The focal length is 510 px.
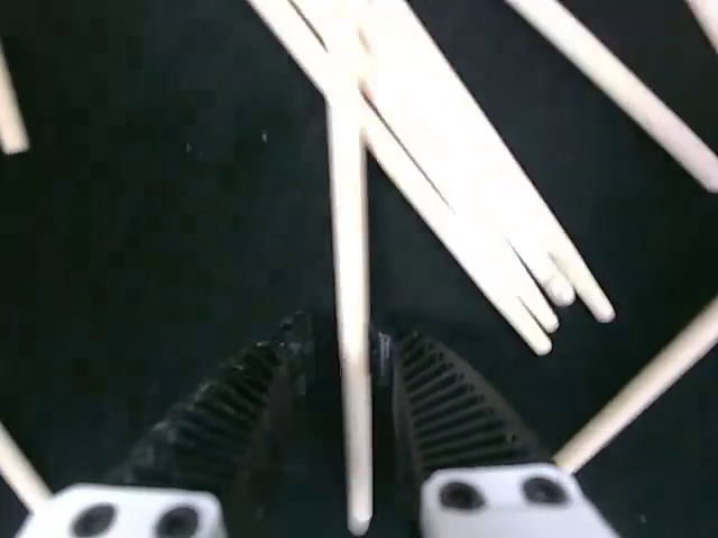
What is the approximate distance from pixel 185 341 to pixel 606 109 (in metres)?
0.113

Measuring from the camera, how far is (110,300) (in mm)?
124

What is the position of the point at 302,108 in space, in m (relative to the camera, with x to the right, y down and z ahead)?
(-0.011, -0.034, 0.113)

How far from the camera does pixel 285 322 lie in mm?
125

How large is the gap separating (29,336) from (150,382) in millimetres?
31

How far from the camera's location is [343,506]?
143mm

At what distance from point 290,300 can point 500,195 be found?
2.20 inches

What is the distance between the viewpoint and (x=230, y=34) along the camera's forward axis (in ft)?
0.356

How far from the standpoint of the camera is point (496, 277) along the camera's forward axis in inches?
4.79

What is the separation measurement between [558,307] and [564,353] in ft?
0.042

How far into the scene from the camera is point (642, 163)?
0.385 feet

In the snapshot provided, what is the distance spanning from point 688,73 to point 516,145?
40mm

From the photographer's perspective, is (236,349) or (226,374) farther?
(236,349)

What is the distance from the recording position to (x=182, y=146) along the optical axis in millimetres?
114

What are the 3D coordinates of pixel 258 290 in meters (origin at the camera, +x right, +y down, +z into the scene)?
(-0.023, 0.007, 0.124)

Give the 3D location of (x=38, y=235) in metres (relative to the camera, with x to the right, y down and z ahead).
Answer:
(-0.073, -0.006, 0.119)

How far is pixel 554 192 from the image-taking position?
0.390ft

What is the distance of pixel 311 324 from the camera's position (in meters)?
0.126

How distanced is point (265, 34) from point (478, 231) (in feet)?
0.210
